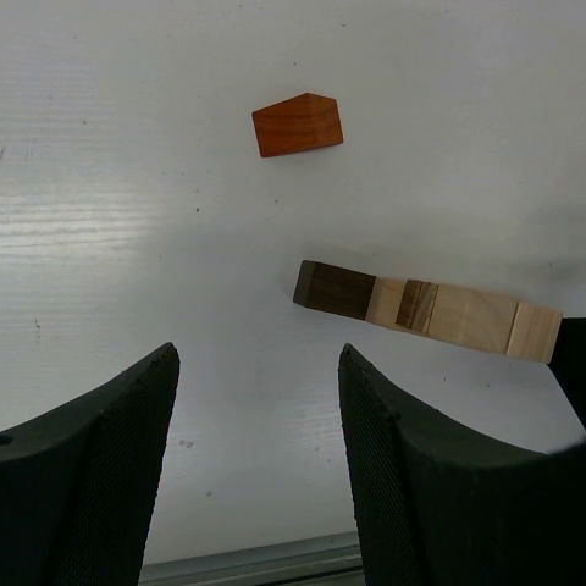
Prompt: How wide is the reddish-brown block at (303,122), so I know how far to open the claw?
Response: Somewhere near 31 mm.

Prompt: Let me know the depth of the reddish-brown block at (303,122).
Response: Roughly 292 mm from the viewpoint.

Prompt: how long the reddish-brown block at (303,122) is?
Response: Maybe 56 mm.

